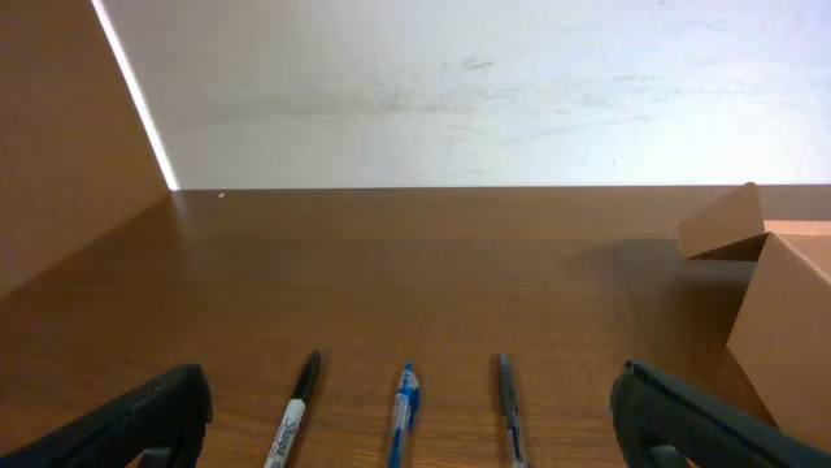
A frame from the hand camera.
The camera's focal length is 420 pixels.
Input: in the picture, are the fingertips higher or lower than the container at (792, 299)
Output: Lower
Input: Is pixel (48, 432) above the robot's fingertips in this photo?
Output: No
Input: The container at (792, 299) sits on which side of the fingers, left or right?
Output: Right
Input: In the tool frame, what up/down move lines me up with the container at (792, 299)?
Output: Down by 0.069 meters
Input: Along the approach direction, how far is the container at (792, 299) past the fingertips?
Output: 0.132 meters
